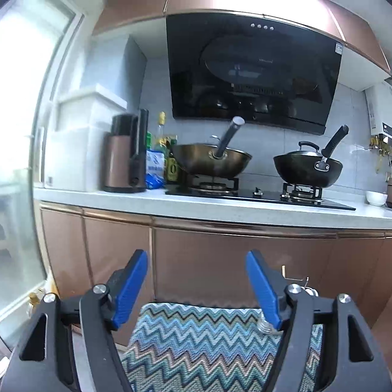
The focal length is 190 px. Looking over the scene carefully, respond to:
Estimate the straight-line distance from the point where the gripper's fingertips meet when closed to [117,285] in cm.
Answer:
6.5

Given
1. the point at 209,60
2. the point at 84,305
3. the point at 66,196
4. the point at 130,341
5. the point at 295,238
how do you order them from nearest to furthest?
1. the point at 84,305
2. the point at 130,341
3. the point at 295,238
4. the point at 66,196
5. the point at 209,60

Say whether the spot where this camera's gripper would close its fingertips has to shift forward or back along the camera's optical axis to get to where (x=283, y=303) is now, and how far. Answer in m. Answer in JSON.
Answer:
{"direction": "back", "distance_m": 0.064}

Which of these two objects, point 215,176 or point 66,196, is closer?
point 66,196

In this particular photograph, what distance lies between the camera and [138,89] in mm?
969

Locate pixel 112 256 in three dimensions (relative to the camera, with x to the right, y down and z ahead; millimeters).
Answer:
(-271, 196, 537)

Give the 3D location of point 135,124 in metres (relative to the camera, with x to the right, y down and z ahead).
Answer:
(-0.184, -0.218, 0.511)

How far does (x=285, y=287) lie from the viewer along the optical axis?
73 mm

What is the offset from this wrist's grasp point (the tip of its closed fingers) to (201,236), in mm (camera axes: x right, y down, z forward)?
(15, 70, 360)

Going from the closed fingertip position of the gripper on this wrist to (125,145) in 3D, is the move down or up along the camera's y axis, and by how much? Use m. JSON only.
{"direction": "up", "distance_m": 0.200}

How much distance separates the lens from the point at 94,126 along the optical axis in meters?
0.516

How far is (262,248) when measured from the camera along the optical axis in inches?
18.70

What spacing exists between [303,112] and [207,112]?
0.541 metres

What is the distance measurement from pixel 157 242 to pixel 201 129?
73.4 cm

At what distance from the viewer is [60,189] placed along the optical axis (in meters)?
0.531

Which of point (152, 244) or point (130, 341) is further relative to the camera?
point (152, 244)

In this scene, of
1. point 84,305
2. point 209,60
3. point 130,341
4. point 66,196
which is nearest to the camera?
point 84,305

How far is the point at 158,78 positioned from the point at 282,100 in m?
0.760

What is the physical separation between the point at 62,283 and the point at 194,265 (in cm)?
63.6

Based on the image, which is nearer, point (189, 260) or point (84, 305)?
point (84, 305)

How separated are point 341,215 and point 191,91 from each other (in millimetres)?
857

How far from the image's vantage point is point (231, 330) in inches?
16.08

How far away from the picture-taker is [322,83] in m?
0.651

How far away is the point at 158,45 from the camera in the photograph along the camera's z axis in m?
0.827

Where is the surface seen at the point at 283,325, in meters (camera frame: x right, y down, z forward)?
(0.037, 0.054, 0.057)

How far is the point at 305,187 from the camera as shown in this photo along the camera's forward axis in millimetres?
710

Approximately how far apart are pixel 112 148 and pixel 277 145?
2.836 feet
